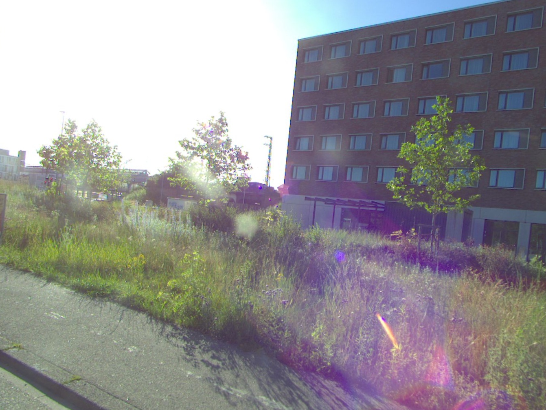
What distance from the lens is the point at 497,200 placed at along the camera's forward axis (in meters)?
31.2

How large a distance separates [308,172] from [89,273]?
35.7 m

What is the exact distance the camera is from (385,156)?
37.2 metres

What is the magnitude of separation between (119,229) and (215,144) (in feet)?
19.2

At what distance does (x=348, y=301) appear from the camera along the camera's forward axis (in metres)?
5.42

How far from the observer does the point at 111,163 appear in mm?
24241

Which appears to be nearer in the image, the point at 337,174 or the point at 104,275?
the point at 104,275

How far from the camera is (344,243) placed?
15017 millimetres

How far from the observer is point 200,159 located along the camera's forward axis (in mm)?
17929

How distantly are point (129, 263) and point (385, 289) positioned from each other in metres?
5.23

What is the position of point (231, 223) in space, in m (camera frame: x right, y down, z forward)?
(-1.67, 0.76, 16.58)

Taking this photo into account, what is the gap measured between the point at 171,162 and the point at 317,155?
25335 millimetres

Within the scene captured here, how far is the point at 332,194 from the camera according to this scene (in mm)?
40164

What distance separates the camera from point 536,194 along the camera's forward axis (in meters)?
29.7

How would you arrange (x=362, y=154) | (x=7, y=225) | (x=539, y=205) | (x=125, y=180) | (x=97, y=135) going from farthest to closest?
(x=125, y=180), (x=362, y=154), (x=539, y=205), (x=97, y=135), (x=7, y=225)

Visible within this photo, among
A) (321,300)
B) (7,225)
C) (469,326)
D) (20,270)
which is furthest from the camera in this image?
(7,225)

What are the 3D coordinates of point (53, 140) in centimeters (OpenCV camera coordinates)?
(-1648, -461, 3152)

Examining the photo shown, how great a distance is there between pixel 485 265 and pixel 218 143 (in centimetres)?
1222

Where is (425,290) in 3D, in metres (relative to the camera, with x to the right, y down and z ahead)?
(3.23, 1.74, 8.27)

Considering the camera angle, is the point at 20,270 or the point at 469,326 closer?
the point at 469,326

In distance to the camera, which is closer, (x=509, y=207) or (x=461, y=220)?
(x=461, y=220)

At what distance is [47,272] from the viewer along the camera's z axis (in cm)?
701

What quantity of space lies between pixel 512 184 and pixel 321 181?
676 inches
